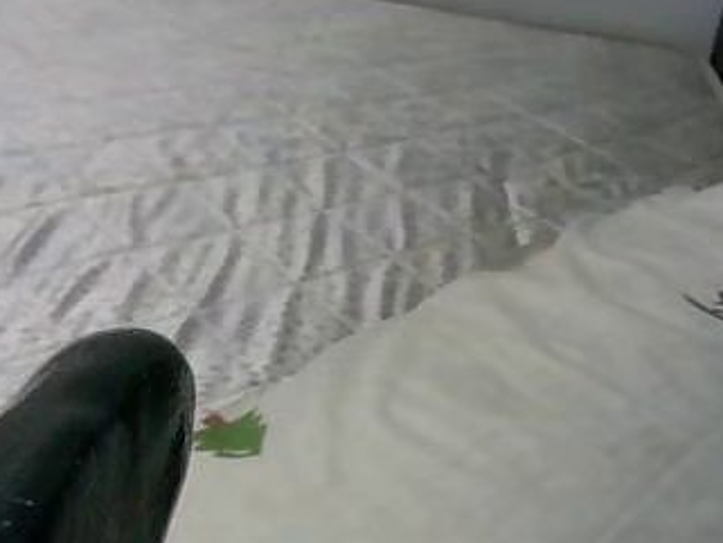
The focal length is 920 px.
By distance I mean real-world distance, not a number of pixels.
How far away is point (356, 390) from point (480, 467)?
82 millimetres

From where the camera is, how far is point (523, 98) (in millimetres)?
1166

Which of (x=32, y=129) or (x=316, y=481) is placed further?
(x=32, y=129)

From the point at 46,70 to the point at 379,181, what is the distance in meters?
0.405

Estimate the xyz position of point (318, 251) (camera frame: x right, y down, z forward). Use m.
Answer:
(-0.036, -0.017, 0.806)

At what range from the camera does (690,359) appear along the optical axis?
1.460ft

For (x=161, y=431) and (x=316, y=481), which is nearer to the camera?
(x=161, y=431)

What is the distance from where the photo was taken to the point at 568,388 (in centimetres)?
42.2

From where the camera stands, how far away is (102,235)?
0.784 meters

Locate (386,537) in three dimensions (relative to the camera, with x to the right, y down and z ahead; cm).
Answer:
(1.0, 10.7, 35.9)

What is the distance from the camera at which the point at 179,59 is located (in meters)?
1.124

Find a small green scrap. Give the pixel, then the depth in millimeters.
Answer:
(230,438), 434 millimeters

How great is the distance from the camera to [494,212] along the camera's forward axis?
90.4 centimetres

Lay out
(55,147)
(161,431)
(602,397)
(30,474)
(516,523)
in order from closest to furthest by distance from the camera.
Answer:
(30,474), (161,431), (516,523), (602,397), (55,147)

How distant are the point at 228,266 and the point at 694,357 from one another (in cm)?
42.8

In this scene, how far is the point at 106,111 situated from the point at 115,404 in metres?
0.946

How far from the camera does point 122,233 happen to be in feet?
2.597

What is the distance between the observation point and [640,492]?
37.2 centimetres
